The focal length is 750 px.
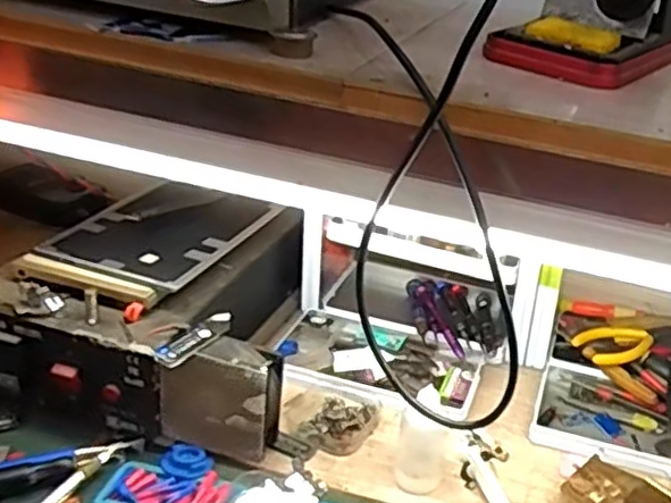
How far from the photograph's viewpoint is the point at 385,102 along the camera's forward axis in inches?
15.91

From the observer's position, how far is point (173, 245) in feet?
2.023

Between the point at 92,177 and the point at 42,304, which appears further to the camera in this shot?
the point at 92,177

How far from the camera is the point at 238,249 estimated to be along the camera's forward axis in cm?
64.7

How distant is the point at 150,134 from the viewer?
0.476 meters

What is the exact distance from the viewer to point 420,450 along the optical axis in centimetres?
54.4

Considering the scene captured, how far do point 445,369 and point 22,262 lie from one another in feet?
1.153

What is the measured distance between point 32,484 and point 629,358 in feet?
1.538

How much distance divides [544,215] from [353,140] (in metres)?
0.114

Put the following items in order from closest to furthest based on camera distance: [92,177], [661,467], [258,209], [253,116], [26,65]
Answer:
[253,116]
[26,65]
[661,467]
[258,209]
[92,177]

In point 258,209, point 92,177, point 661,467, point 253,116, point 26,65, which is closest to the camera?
point 253,116

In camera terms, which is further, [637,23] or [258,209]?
[258,209]

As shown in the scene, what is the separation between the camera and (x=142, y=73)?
1.474 feet

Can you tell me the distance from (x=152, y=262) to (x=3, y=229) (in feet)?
0.952

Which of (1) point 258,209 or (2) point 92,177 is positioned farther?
(2) point 92,177

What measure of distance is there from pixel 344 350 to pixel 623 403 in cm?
25.3

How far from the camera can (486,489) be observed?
0.546 meters

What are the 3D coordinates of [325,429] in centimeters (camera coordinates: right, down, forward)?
(-0.5, 13.7, 59.2)

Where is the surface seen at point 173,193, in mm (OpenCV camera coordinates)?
(-140, -52, 692)

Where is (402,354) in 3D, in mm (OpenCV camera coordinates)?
(64, 95, 696)

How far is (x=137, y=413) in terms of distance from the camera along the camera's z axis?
22.45 inches

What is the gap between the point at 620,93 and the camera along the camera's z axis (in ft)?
1.404

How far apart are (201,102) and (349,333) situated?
34.1cm
